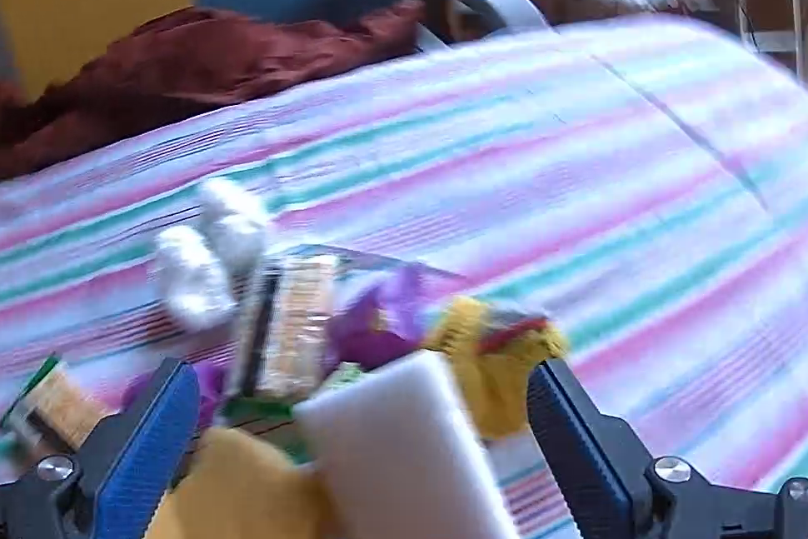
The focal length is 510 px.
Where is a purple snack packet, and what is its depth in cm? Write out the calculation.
Position in the image: (380, 326)
Edge pixels: (334, 351), (423, 299)
Size in pixels = sqrt((423 - 334)**2 + (351 - 299)**2) = 103 px
Physical size ~ 5.0 cm
Depth = focal length * physical size / size in pixels = 510 * 5.0 / 103 = 24.8 cm
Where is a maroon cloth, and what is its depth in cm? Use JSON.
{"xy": [186, 63], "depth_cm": 53.1}
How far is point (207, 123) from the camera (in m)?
0.45
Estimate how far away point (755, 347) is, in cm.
21.8
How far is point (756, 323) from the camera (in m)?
0.23
